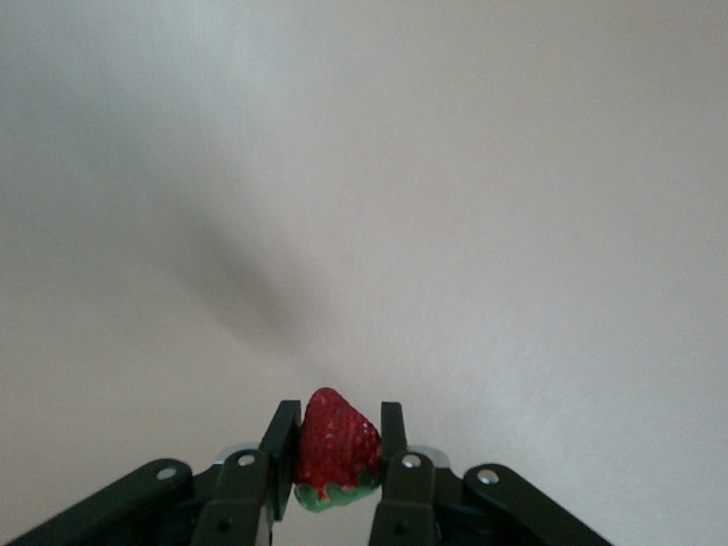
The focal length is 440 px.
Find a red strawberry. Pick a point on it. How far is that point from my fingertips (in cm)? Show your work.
Where the fingertips would meet: pixel (339, 444), depth ~ 16.4 cm
Red strawberry: pixel (334, 446), depth ~ 13.1 cm
Forward = object depth - fingertip depth = 13.1 - 16.4 = -3.3 cm
Right of the fingertips ~ 0.1 cm
Down from the fingertips ~ -1.2 cm
Distance = sqrt(forward**2 + right**2 + down**2) = sqrt((-3.3)**2 + 0.1**2 + (-1.2)**2) = 3.5 cm
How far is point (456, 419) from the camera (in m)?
0.26
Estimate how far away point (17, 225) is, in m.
0.23
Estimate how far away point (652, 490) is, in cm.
28.0
